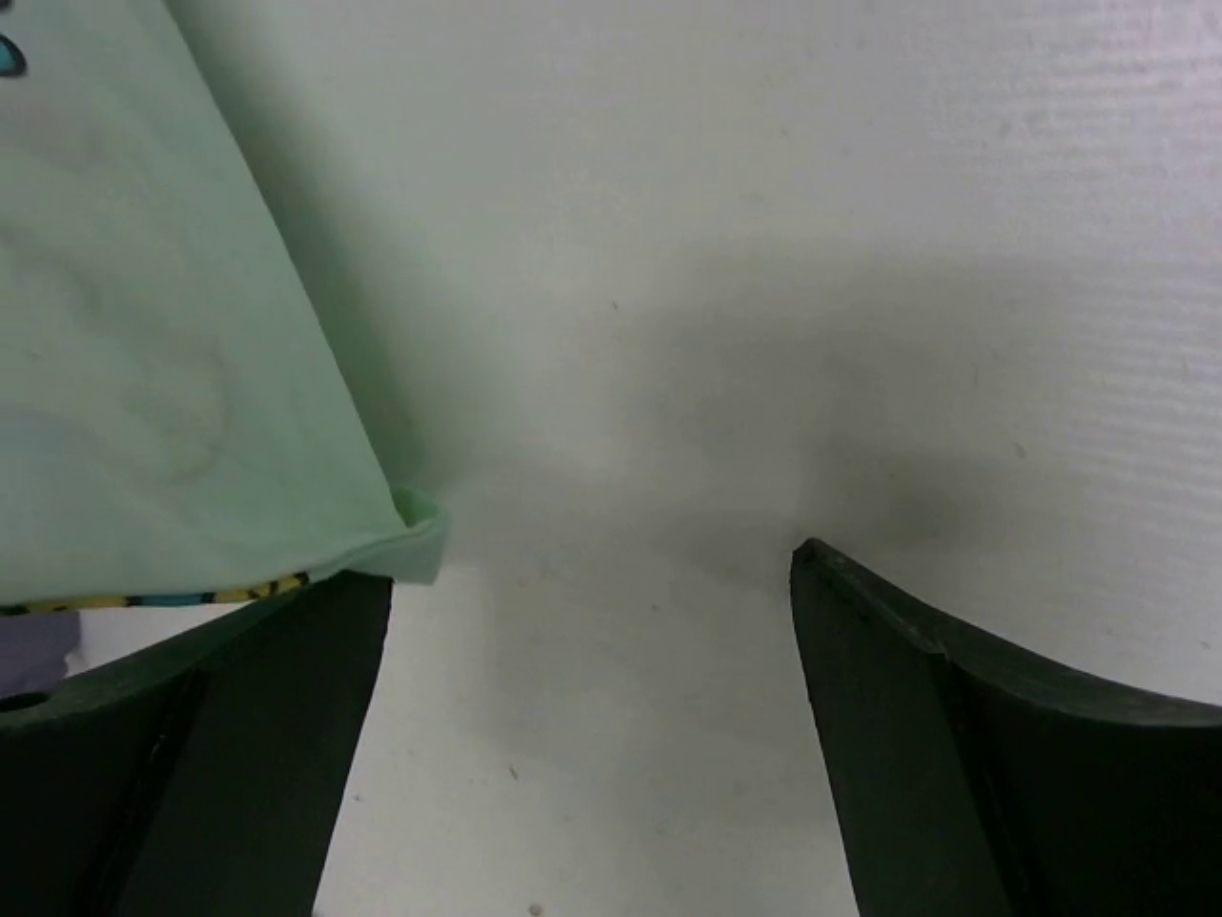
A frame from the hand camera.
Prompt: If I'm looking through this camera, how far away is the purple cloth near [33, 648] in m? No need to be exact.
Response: 0.29

